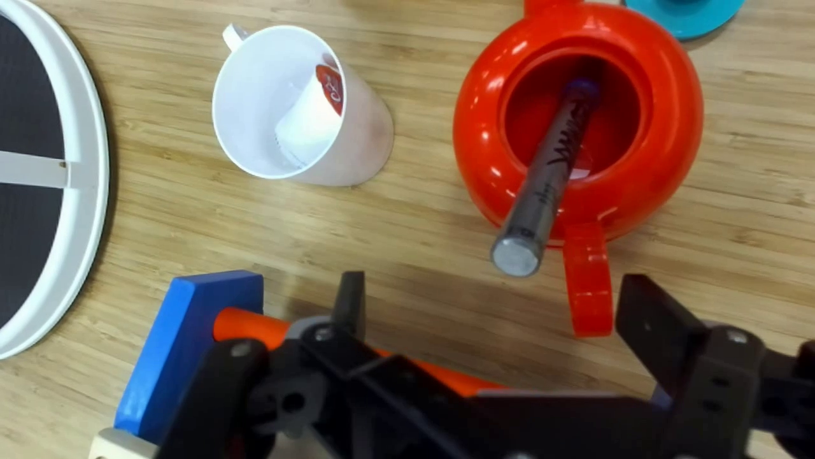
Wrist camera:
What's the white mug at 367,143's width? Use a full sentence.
The real width of the white mug at 367,143 is roughly 9.7 cm.
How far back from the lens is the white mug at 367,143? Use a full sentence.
The image puts the white mug at 367,143 at a depth of 24.8 cm.
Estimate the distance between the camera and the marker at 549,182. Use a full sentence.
Seen from the camera, the marker at 549,182 lies at a depth of 15.6 cm.
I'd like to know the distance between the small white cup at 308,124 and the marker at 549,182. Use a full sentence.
Measured in 3D, the distance from the small white cup at 308,124 to the marker at 549,182 is 14.3 cm.
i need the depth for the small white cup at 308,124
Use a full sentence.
In this image, the depth of the small white cup at 308,124 is roughly 24.9 cm.
